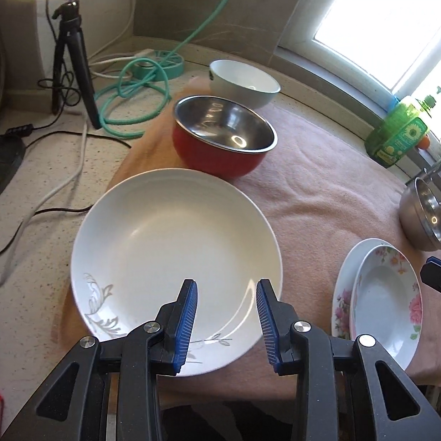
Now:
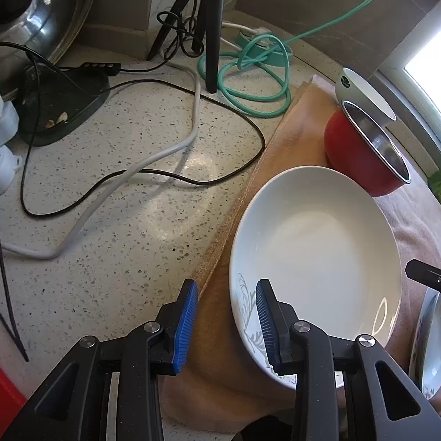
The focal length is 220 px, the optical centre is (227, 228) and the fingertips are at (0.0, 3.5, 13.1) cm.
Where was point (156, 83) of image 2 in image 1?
[56, 134]
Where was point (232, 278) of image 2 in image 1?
[72, 279]
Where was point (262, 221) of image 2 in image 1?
[102, 231]
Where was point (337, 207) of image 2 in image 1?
[191, 201]
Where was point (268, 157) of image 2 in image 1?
[120, 175]
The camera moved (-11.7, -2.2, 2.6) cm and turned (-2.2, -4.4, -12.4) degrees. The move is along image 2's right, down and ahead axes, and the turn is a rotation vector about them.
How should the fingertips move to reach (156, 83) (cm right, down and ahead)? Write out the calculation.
Same point in image 1: (56, 134)
Lens distortion: too large to triangulate
Estimated depth ≈ 22.8 cm
Right of the camera ≈ -9.2 cm
Down from the camera ≈ -18.8 cm
From the fingertips = (right, down, depth) − fingertips = (-9.2, -18.8, 22.8) − (0.0, 3.5, 13.1) = (-9.2, -22.3, 9.7) cm
If I closed now, would that point be between the fingertips? no
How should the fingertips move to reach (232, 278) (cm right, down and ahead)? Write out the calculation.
Same point in image 1: (72, 279)
Lens distortion: too large to triangulate
Estimated depth ≈ 12.4 cm
Right of the camera = (x − centre x) × depth / focal length = (232 − 227) × 12.4 / 220 = 0.3 cm
Down from the camera = (y − centre y) × depth / focal length = (278 − 228) × 12.4 / 220 = 2.8 cm
From the fingertips = (right, down, depth) − fingertips = (0.3, 2.8, 12.4) − (0.0, 3.5, 13.1) = (0.3, -0.7, -0.7) cm
If I closed now, would that point be between the fingertips? yes
